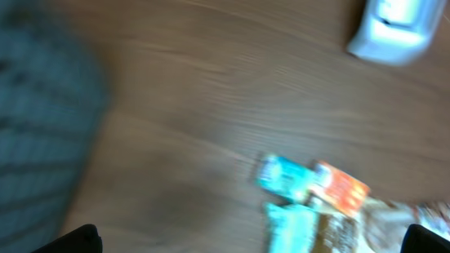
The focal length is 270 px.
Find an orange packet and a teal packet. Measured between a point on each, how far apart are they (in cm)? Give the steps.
Orange packet: pixel (336, 187), depth ~ 39.2 cm
Teal packet: pixel (286, 178), depth ~ 38.4 cm
Gap in the image plane ~ 7.8 cm
Depth gap = 39.2 - 38.4 = 0.8 cm
Distance = sqrt(gap in the image plane**2 + depth gap**2) = sqrt(7.8**2 + 0.8**2) = 7.8 cm
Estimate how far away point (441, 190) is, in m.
0.437
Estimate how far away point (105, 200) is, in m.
0.397
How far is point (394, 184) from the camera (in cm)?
43.2
